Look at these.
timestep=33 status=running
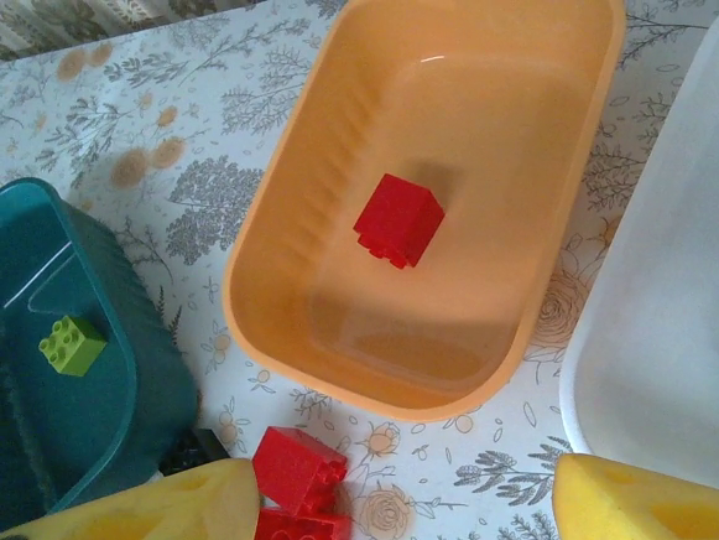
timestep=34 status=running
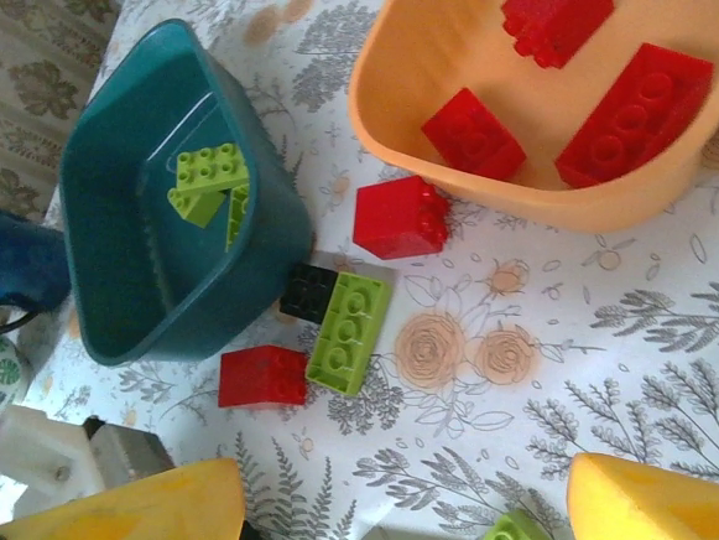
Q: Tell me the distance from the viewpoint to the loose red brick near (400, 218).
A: ~24.4 cm
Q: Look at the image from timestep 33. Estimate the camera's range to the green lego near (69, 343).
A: ~33.8 cm
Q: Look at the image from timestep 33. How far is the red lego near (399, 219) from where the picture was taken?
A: ~26.7 cm
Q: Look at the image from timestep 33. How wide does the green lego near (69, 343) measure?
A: ~3.5 cm
